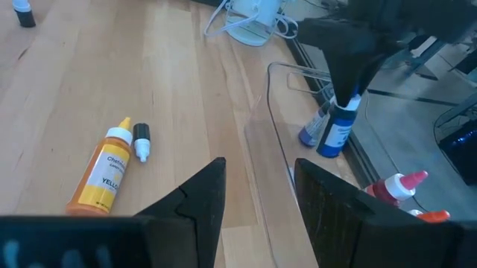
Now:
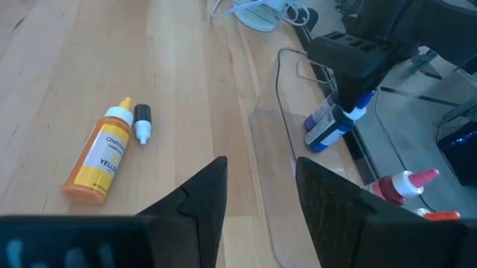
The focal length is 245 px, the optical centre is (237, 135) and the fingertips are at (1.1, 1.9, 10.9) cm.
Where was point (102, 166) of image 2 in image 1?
[104, 185]
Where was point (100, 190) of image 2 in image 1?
[103, 208]
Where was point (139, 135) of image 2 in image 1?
[139, 153]
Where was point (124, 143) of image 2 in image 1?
[124, 161]
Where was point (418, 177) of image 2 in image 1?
[409, 179]
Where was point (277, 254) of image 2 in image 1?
[277, 260]
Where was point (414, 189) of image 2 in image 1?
[406, 191]
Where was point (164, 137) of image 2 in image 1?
[163, 153]
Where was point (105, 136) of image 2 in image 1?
[106, 156]
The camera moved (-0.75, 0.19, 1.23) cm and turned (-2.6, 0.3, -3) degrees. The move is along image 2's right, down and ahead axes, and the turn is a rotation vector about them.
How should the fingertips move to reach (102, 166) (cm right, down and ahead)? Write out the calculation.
Match in image 1: (104, 185)
Lens distortion: small
Corrected for the turn = (104, 185) rotated by (2.6, -0.3, 3) degrees = (101, 167)
Disparity in x = 101 - 102 = -1 px, too small to triangulate
Depth by eye ~ 21.3 cm
Right of the camera ~ -11.9 cm
Down from the camera ~ 2.8 cm
From the fingertips = (right, down, depth) - fingertips = (-11.9, 2.8, 21.3) - (1.1, 1.9, 10.9) = (-13.0, 0.9, 10.4) cm
Would the fingertips close on that exact spot? no
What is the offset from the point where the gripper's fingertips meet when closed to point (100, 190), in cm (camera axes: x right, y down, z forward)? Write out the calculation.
Match in image 1: (103, 208)
Lens distortion: small
Corrected for the turn = (103, 208) rotated by (2.6, -0.3, 3) degrees = (100, 189)
Disparity in y = 189 - 190 = -1 px, too small to triangulate
Depth by eye ~ 20.7 cm
Right of the camera ~ -11.7 cm
Down from the camera ~ 4.8 cm
From the fingertips = (right, down, depth) - fingertips = (-11.7, 4.8, 20.7) - (1.1, 1.9, 10.9) = (-12.8, 2.9, 9.8) cm
Would the fingertips close on that exact spot? no
